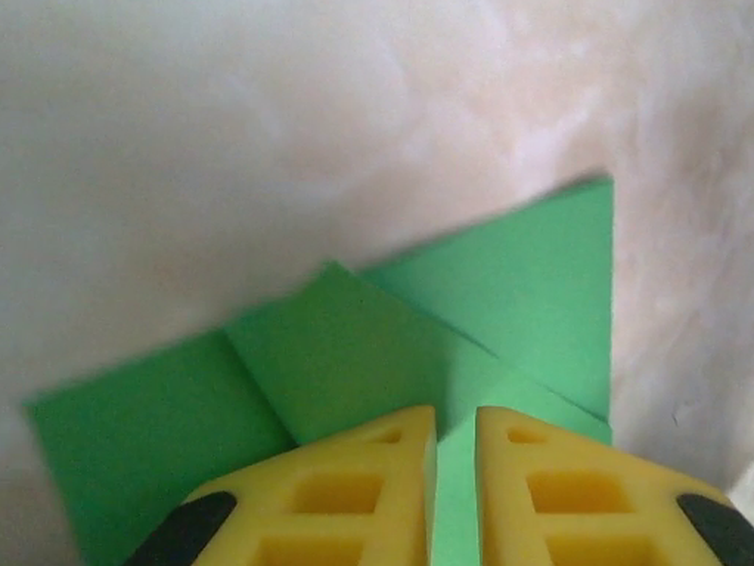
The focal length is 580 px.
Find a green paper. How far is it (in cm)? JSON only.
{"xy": [523, 280], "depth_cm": 10.1}
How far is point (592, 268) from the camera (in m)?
0.115
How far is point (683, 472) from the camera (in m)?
0.173
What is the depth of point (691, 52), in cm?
12.8
